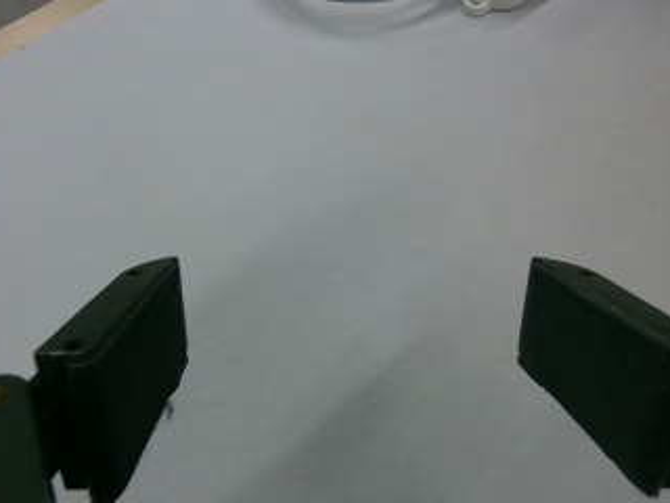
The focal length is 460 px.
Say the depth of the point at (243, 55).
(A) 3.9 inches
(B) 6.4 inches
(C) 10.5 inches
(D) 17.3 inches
C
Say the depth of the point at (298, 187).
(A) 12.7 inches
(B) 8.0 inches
B
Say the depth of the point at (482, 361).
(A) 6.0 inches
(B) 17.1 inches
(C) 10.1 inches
A
